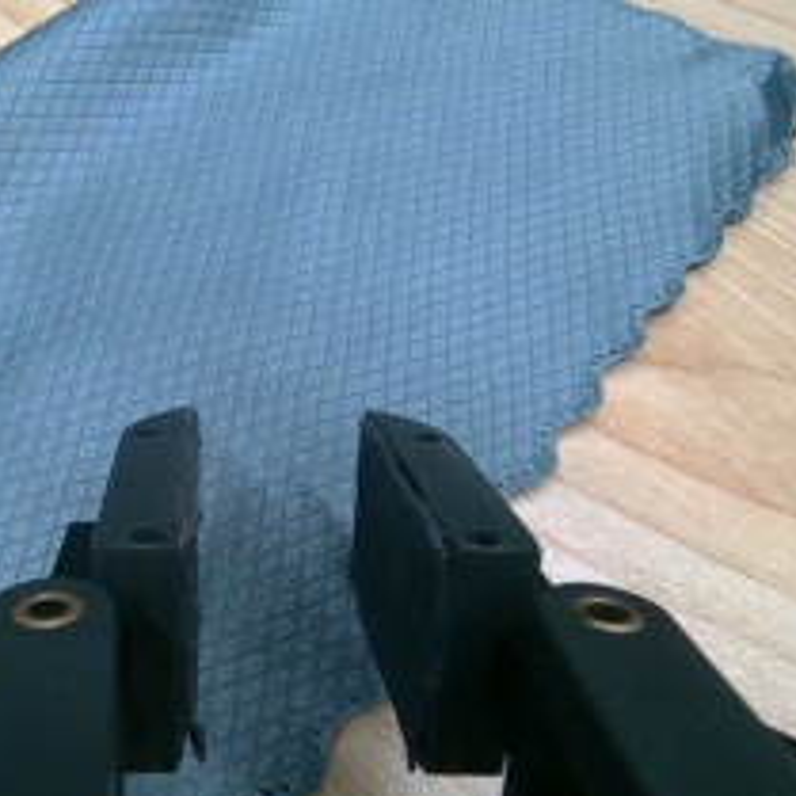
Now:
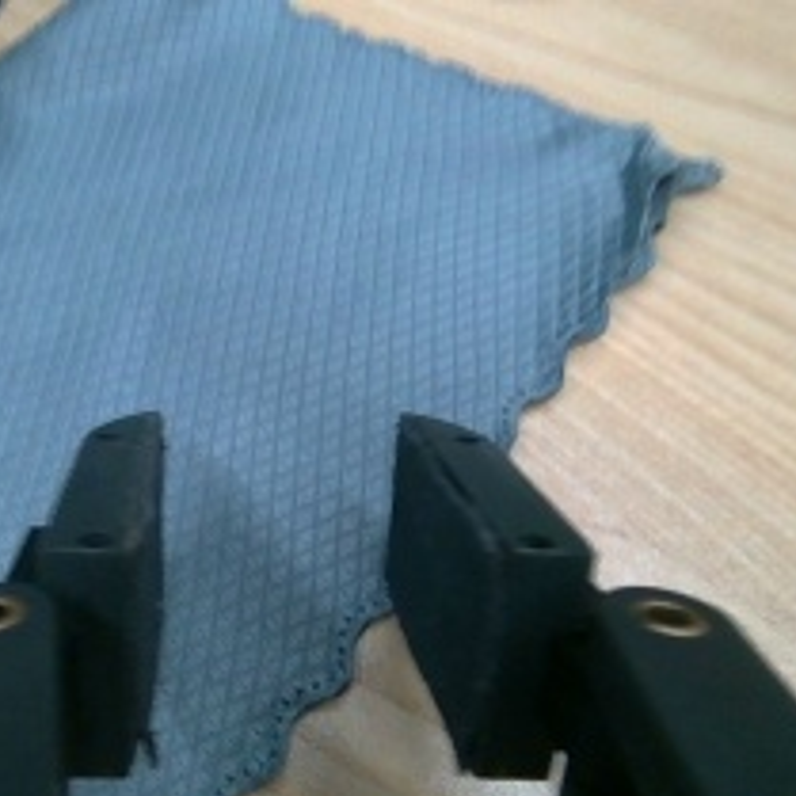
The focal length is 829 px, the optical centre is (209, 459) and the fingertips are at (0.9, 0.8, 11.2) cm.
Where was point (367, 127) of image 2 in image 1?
[525, 36]
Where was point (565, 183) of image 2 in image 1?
[710, 91]
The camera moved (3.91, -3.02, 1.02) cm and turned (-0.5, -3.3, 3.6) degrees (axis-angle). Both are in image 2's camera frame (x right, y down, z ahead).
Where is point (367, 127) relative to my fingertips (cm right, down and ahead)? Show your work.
Same point in image 1: (525, 36)
Lens distortion: small
Corrected for the turn = (525, 36) rotated by (0.5, 3.3, -3.6) degrees = (554, -4)
Parallax in x = 554 - 367 = 187 px
Pixels from centre = 554 - 209 = 345 px
Depth = (focal length · move right - pixels from centre · move ahead) / parallax = (829 · 3.91 - 345 · 1.02) / 187 = (3241.39 - 351.9) / 187 = 2889.49 / 187 = 15.5 cm
Right of the camera = (x - centre x) · depth / focal length = (367 - 209) · 15.5 / 829 = 3.0 cm
Down from the camera = (y - centre y) · depth / focal length = (127 - 459) · 15.5 / 829 = -6.2 cm
From the fingertips = (right, down, depth) - fingertips = (3.0, -6.2, 15.5) - (0.9, 0.8, 11.2) = (2.1, -7.0, 4.3) cm
Would closing now pinch that exact spot? no
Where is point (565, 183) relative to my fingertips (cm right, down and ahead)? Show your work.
Same point in image 1: (710, 91)
Lens distortion: small
Corrected for the turn = (710, 91) rotated by (0.5, 3.3, -3.6) degrees = (754, 35)
Parallax in x = 754 - 565 = 189 px
Pixels from centre = 754 - 209 = 545 px
Depth = (focal length · move right - pixels from centre · move ahead) / parallax = (829 · 3.91 - 545 · 1.02) / 189 = (3241.39 - 555.9) / 189 = 2685.49 / 189 = 14.2 cm
Right of the camera = (x - centre x) · depth / focal length = (565 - 209) · 14.2 / 829 = 6.1 cm
Down from the camera = (y - centre y) · depth / focal length = (183 - 459) · 14.2 / 829 = -4.7 cm
From the fingertips = (right, down, depth) - fingertips = (6.1, -4.7, 14.2) - (0.9, 0.8, 11.2) = (5.2, -5.5, 3.0) cm
Would closing now pinch that exact spot? no
